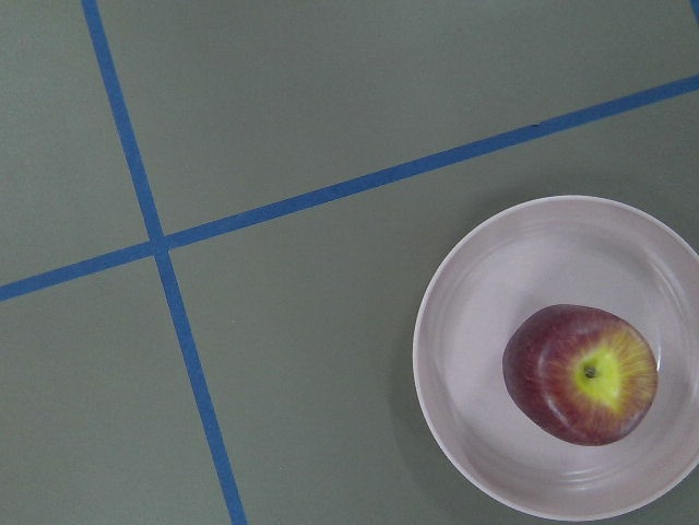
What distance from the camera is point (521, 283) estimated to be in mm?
346

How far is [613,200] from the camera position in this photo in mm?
355

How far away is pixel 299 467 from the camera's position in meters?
0.344

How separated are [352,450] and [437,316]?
0.337ft

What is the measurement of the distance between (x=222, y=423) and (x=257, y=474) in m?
0.039

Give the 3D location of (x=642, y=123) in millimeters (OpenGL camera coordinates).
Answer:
(166, 94, -358)

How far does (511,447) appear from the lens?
340 mm

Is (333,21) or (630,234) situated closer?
(630,234)

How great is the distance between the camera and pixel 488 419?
341mm

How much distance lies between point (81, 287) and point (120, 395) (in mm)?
76

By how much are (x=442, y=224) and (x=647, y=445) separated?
0.191m

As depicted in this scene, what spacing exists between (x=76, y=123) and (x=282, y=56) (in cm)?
14.6

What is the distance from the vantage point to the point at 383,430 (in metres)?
0.346

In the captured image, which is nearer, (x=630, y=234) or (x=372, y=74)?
(x=630, y=234)

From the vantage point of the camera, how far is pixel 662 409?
1.113 feet

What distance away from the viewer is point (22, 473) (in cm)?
34.4

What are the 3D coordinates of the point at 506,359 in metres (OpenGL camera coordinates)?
(0.068, -0.059, -0.326)

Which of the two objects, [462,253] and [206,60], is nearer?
[462,253]

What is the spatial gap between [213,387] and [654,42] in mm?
375

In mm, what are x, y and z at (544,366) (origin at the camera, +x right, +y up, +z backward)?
(80, -56, -286)

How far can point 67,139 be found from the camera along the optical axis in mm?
358
